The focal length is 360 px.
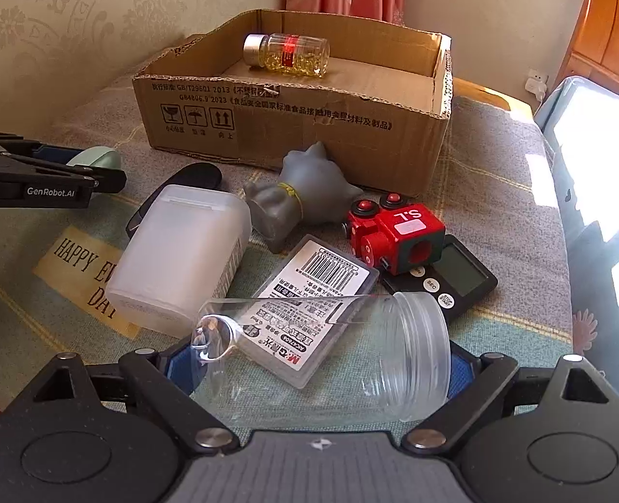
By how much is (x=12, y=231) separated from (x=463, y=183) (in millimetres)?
412

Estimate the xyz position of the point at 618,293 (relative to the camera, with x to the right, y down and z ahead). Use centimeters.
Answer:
(58.3, 8.0, 49.3)

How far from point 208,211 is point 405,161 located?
140mm

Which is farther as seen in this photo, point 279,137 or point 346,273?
point 279,137

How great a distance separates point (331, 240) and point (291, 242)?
0.091 ft

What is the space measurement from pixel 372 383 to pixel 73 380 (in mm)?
90

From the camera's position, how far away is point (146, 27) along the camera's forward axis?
0.439 metres

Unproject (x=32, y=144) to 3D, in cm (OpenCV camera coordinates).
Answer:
(-23.1, -8.8, 22.5)

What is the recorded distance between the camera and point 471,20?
1082 millimetres

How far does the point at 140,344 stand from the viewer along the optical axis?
19.6 centimetres

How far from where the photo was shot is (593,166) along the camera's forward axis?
0.699 m

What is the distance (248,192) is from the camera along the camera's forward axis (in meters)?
0.216

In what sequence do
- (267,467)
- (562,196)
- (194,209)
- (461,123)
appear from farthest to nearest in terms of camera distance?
(562,196)
(461,123)
(194,209)
(267,467)

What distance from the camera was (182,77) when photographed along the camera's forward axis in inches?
9.56

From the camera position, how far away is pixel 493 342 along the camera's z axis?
0.666 feet

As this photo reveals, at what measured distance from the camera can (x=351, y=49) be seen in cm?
41.4
